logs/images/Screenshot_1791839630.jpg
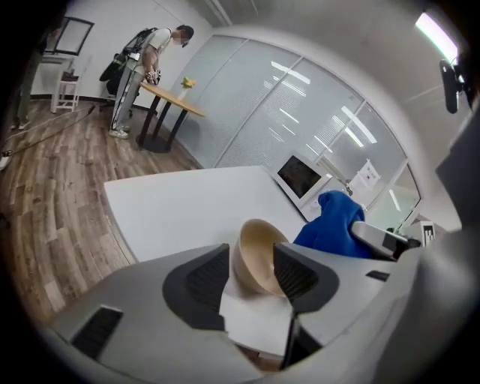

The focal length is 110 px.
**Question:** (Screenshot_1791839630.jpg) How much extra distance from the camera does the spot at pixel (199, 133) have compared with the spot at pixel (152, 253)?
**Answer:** About 1558 mm.

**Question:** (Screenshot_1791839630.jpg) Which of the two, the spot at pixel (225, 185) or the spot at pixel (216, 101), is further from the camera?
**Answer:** The spot at pixel (216, 101).

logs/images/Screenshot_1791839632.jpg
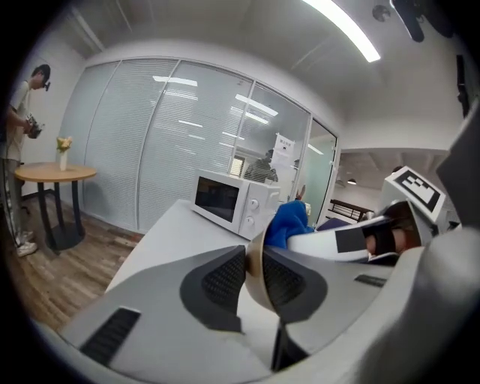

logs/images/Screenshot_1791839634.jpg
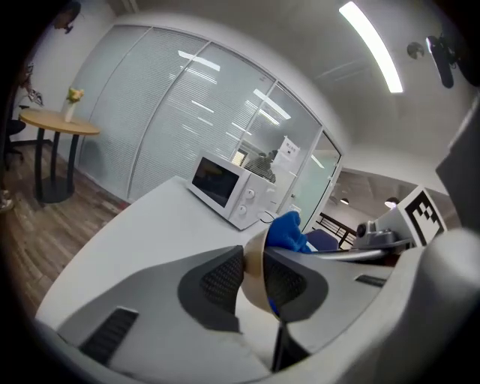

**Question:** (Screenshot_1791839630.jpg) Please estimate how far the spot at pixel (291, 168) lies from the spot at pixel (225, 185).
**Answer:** About 515 mm.

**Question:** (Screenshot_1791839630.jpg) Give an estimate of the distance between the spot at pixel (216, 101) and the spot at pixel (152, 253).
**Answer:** About 2025 mm.

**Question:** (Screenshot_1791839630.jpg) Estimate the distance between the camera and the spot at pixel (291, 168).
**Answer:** About 683 mm.

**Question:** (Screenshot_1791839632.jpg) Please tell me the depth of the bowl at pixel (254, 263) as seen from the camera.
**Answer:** About 95 mm.

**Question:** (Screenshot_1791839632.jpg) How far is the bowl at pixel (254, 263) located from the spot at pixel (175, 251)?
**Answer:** About 344 mm.

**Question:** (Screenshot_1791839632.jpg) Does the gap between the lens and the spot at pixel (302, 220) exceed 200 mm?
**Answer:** No.

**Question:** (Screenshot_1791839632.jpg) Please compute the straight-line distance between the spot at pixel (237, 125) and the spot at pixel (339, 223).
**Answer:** About 1596 mm.

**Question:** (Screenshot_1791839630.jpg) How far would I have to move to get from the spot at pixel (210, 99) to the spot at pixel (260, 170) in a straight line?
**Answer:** About 1638 mm.

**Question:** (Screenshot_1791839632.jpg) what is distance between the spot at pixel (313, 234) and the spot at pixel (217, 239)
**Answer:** About 421 mm.

